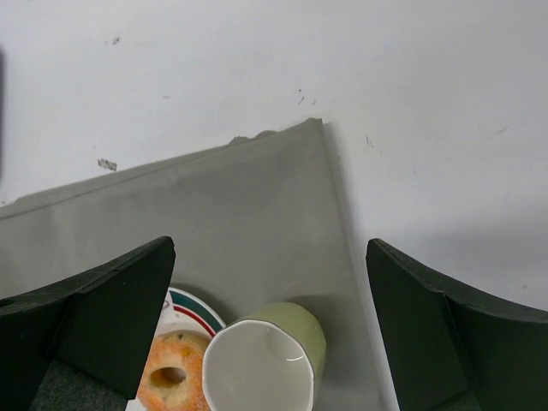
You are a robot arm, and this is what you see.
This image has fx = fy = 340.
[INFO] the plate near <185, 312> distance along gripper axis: 58mm.
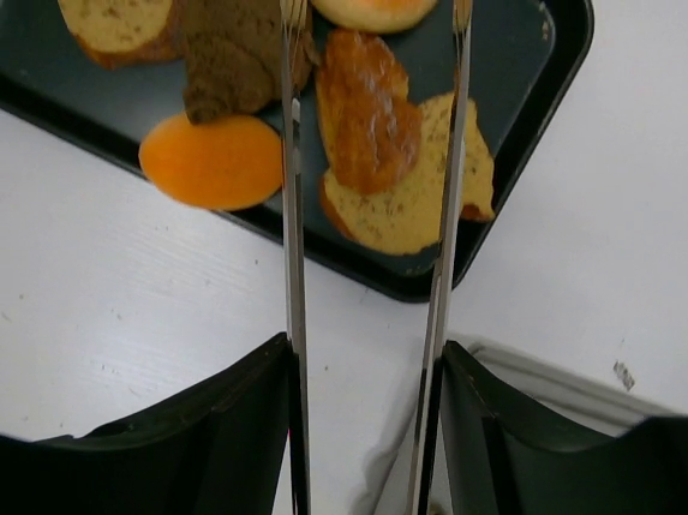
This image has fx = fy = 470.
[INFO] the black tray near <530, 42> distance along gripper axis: 254mm.
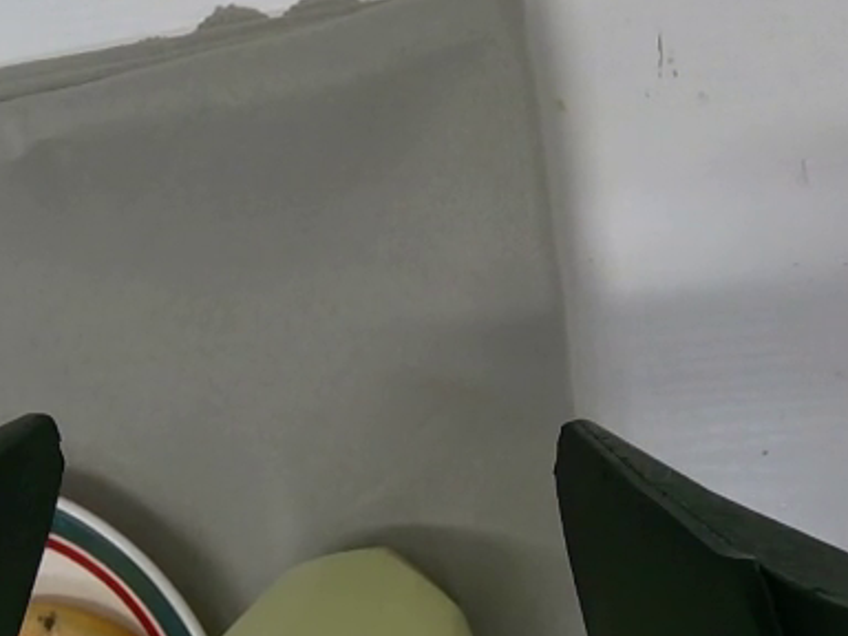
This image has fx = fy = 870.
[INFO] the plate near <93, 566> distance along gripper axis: 51mm.
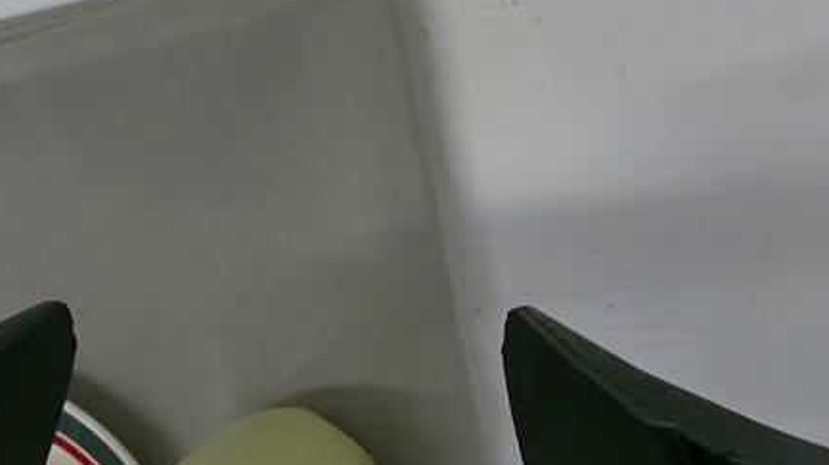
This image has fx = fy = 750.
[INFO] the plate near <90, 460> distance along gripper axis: 43mm.
